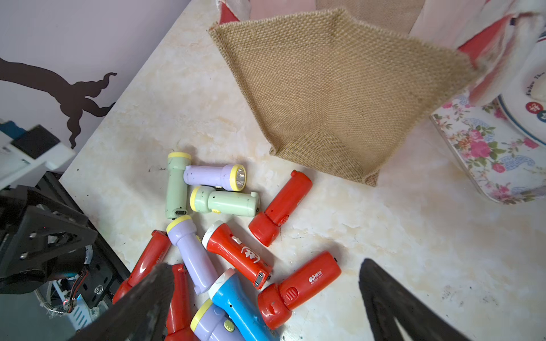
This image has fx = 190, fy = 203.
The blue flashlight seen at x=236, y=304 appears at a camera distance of 27.6 cm.
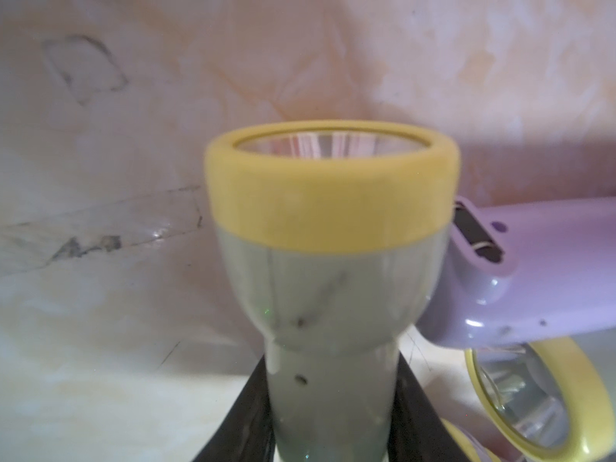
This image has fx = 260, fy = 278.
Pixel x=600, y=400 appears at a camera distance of 6.5 cm.
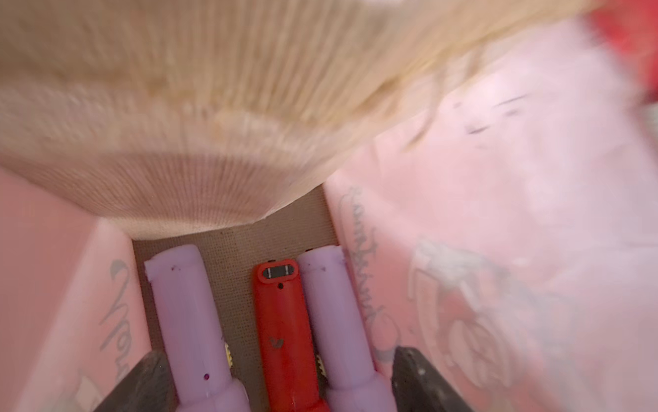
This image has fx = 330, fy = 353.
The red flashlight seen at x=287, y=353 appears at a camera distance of 21.9 cm.
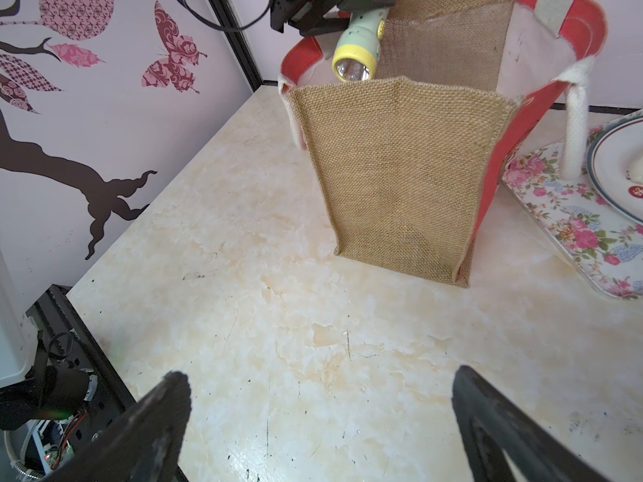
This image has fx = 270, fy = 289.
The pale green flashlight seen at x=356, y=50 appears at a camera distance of 26.1 cm.
